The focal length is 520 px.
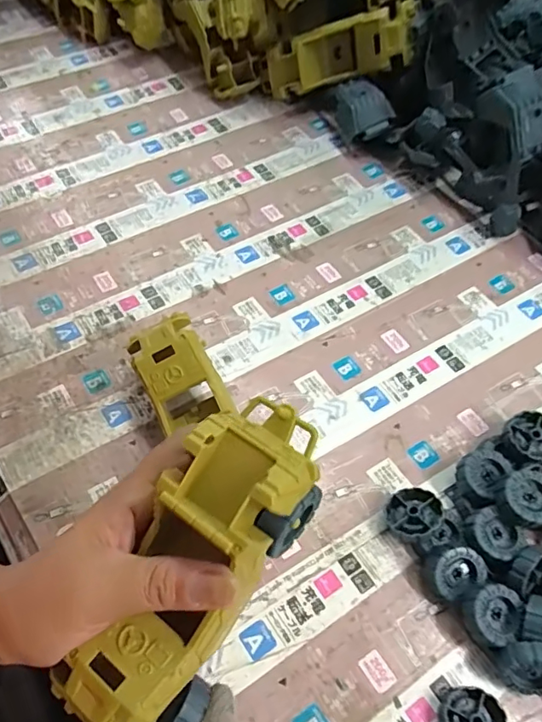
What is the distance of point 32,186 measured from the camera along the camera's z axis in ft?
1.79

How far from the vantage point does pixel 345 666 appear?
12.85 inches

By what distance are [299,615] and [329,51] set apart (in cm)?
60.9

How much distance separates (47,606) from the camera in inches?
7.81

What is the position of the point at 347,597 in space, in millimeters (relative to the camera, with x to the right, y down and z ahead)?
(52, 166, 351)

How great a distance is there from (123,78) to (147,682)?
0.69 m

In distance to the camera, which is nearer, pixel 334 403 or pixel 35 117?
pixel 334 403

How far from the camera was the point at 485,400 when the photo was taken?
46.0 centimetres

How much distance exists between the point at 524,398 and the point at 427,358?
8.4 cm

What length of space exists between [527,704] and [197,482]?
289 millimetres

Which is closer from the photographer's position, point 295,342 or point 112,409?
point 112,409

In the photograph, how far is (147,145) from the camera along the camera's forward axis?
24.07 inches

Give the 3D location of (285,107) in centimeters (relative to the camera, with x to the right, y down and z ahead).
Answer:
(1.0, -29.9, 67.9)

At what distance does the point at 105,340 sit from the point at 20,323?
78mm

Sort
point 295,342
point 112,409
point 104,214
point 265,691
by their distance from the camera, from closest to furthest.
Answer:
point 265,691
point 112,409
point 295,342
point 104,214

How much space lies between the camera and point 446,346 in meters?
0.49

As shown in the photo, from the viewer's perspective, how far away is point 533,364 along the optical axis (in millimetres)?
490

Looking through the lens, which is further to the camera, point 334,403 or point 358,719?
point 334,403

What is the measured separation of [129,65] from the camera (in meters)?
0.70

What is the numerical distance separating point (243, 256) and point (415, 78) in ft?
0.94

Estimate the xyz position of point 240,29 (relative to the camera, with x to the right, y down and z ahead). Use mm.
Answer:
(-40, -358, 623)

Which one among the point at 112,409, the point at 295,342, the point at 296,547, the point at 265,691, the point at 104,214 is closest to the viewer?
the point at 265,691

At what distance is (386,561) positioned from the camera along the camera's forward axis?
1.213ft
